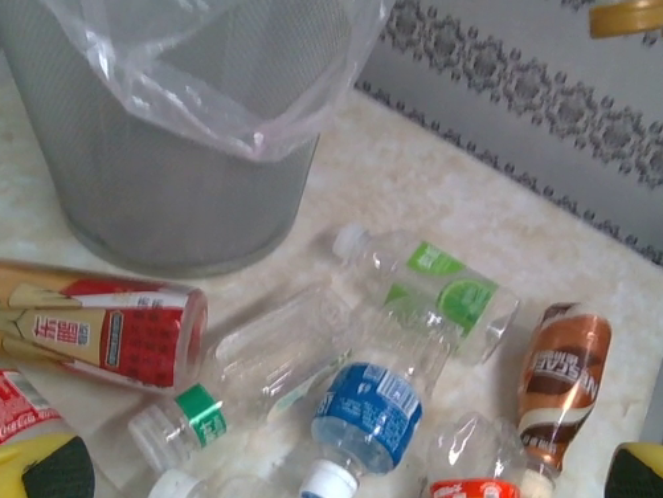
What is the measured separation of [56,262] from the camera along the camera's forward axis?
1.382 feet

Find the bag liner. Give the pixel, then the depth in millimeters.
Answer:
(314, 45), 286 millimeters

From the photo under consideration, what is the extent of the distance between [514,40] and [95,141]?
49.5 centimetres

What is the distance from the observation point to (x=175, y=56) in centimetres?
26.8

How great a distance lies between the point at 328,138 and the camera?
0.61m

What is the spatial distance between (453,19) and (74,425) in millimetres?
596

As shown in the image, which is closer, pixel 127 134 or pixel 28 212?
pixel 127 134

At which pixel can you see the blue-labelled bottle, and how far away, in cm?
(367, 416), 31.5 cm

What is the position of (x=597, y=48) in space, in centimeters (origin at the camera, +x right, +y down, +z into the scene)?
(29.1, -21.9, 56.7)

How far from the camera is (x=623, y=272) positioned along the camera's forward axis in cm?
55.0

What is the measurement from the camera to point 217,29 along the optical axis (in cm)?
26.1

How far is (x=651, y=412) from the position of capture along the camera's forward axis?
43.3 cm

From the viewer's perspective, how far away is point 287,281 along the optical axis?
454mm

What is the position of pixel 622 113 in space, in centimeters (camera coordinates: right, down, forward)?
(32.9, -15.3, 58.3)

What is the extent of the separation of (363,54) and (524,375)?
0.26 m

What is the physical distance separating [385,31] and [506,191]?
0.28m

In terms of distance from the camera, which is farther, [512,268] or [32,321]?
[512,268]

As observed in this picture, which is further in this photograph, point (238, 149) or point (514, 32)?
point (514, 32)

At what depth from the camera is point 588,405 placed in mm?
366
